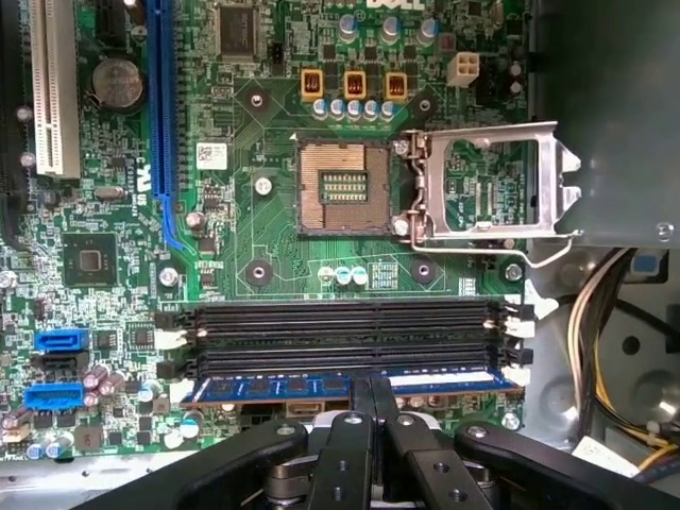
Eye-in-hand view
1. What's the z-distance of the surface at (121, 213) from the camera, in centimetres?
17.9cm
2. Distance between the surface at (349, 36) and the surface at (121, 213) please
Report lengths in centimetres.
12.5cm
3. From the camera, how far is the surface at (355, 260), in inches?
7.5in
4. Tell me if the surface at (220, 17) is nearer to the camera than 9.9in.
yes
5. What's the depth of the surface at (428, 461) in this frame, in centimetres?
9.0cm
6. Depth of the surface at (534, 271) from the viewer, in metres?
0.208m
